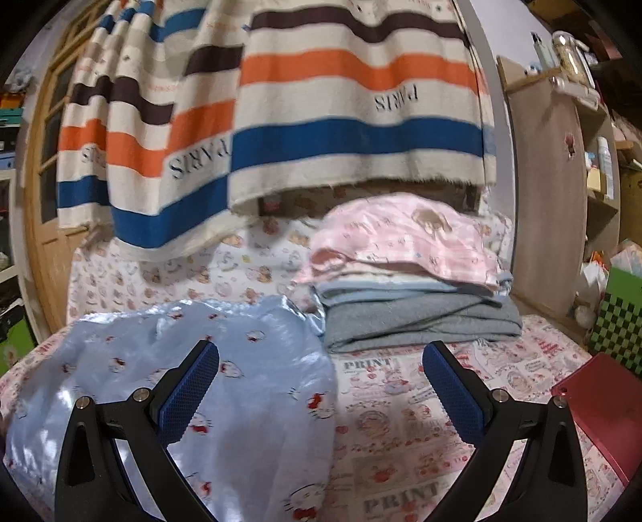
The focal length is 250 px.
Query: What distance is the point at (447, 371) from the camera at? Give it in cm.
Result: Approx. 8.0 centimetres
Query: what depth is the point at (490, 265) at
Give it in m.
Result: Approx. 0.249 metres
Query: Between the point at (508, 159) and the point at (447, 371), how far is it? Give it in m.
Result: Approx. 0.616 metres
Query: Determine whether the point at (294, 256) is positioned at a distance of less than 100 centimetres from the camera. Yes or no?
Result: Yes
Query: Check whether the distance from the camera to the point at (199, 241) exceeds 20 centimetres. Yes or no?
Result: Yes
